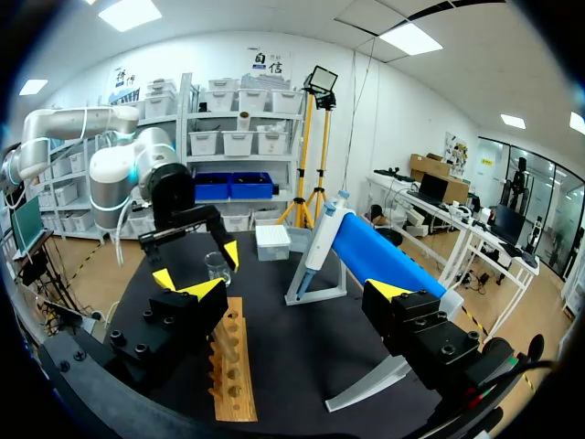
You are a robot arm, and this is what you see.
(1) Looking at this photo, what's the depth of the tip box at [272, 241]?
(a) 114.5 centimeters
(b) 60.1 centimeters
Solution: b
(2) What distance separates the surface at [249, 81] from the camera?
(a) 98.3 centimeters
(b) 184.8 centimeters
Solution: b
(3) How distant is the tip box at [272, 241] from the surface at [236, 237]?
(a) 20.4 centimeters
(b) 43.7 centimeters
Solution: a
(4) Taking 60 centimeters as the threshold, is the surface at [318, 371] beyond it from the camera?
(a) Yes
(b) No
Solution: b
